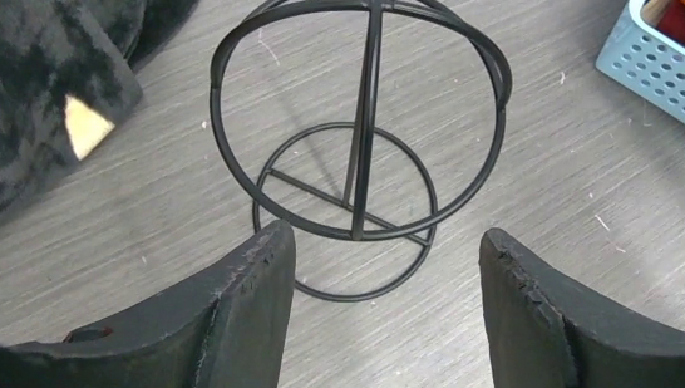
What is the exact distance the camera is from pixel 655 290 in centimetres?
42.6

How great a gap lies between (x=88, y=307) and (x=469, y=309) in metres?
0.28

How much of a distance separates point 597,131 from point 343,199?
0.782 ft

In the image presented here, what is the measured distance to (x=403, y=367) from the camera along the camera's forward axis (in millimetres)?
399

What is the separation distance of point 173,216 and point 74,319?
0.10 m

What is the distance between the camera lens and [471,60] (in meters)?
0.47

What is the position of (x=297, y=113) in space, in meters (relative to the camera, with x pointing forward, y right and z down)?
(0.450, -0.035, -0.066)

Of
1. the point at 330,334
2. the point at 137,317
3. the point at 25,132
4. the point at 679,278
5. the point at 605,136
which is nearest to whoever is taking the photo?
the point at 137,317

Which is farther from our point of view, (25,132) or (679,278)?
(679,278)

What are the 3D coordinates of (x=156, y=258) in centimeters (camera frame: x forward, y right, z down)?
(40.9, -13.4, 4.6)

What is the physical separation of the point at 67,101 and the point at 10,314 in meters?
0.15

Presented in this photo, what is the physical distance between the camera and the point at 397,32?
18.83 inches

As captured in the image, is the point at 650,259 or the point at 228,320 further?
the point at 650,259

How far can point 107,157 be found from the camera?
42.8 centimetres

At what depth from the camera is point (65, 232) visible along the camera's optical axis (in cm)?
41.0

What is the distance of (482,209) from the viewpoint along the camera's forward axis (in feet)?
1.43

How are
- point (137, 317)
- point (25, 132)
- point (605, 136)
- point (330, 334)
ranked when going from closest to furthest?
1. point (137, 317)
2. point (25, 132)
3. point (330, 334)
4. point (605, 136)

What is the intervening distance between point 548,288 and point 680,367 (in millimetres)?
51

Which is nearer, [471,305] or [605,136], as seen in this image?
[471,305]

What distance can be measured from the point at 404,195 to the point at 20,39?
0.897 feet

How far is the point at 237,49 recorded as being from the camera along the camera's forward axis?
462 mm

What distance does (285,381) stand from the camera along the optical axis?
0.39 meters

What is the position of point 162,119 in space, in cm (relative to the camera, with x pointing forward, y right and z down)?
(44.0, -14.1, -5.9)
